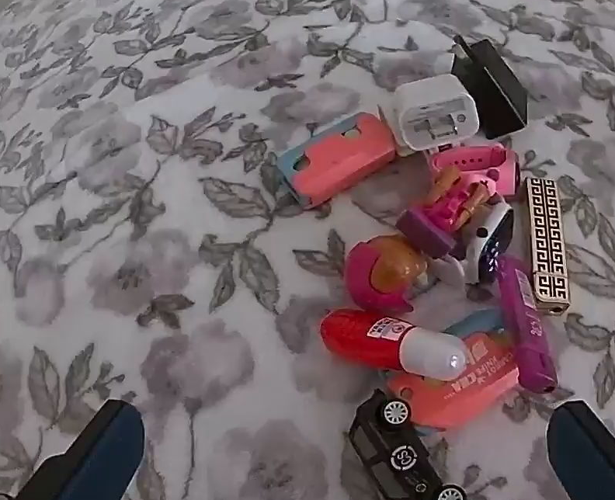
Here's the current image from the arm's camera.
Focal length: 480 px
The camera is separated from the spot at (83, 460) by 3.1 in.
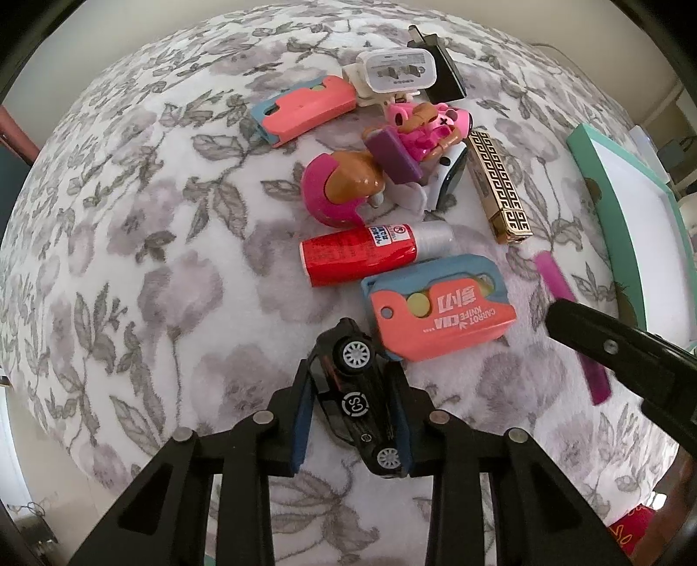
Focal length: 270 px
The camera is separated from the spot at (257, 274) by 5.4 in.
